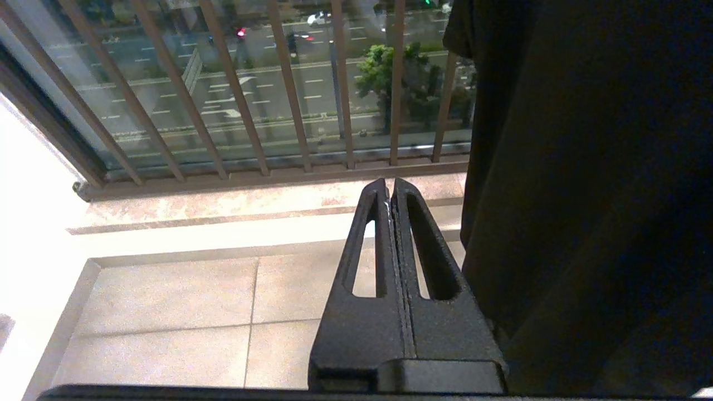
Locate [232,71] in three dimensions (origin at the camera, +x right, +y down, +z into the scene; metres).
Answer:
(-0.288, -0.298, 0.820)

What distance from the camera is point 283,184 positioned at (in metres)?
1.079

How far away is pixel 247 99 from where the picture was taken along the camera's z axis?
890 mm

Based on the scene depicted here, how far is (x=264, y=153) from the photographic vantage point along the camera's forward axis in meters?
1.038

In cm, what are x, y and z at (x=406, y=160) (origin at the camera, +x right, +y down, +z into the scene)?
(13.8, -13.0, 108.3)

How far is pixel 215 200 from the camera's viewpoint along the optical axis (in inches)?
42.02

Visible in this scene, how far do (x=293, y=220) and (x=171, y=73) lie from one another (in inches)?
19.80

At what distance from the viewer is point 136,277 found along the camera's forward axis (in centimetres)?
122.5

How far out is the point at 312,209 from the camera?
3.435 feet

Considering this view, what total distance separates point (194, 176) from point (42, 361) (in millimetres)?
685

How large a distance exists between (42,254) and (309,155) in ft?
2.639

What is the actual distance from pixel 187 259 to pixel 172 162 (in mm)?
402

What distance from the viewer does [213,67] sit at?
2.666 feet

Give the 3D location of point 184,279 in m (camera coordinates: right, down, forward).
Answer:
(-0.586, 0.252, 1.214)

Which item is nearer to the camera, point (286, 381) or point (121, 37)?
point (121, 37)

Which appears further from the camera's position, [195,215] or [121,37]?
[195,215]

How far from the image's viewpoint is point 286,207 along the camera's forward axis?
1.049 m

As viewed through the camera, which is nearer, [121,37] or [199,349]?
[121,37]

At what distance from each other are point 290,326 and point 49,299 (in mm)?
716

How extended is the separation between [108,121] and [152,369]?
27.68 inches

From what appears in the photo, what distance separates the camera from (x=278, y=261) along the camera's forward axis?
1.240m
